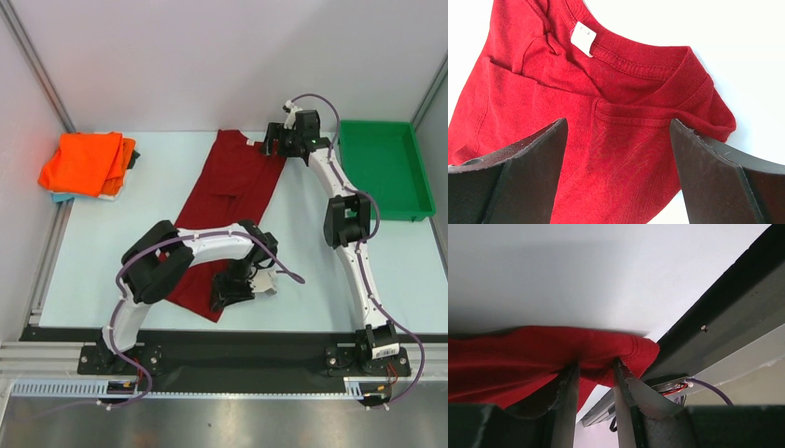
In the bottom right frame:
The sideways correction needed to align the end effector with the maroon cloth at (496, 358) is 4.4 cm left.
